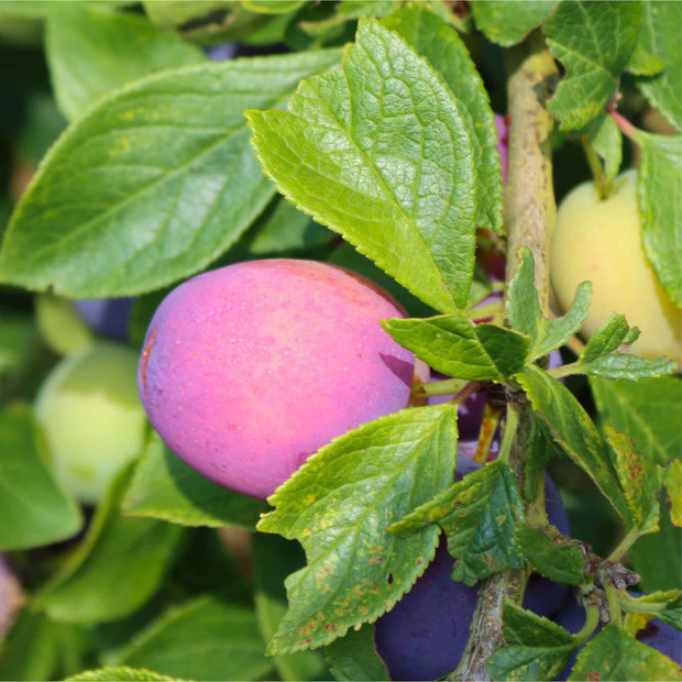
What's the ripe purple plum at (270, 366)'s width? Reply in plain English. Just about 0.035 meters.
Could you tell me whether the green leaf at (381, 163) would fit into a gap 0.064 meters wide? Yep
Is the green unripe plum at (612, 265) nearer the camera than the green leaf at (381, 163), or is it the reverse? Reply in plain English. The green leaf is in front.
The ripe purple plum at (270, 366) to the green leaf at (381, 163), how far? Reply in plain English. My estimate is 0.038 meters.
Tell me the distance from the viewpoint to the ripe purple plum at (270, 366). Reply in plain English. The camera is 0.217 meters from the ripe purple plum at (270, 366).
